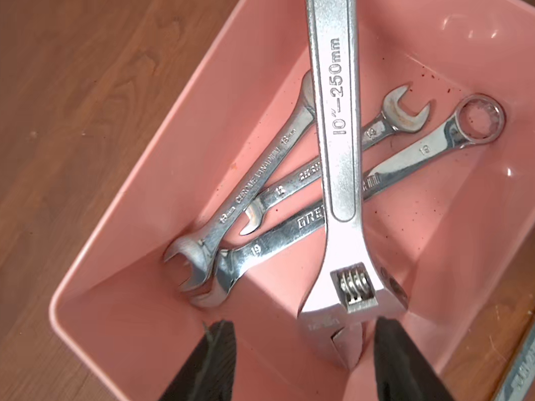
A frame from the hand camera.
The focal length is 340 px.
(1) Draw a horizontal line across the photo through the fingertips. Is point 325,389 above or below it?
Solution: below
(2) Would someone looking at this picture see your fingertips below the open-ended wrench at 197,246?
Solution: yes
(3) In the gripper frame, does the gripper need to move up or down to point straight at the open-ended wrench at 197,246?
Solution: down
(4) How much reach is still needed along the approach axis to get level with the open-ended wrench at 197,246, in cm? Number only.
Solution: 11.7
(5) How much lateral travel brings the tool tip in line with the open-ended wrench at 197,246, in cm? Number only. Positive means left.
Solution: 7.9
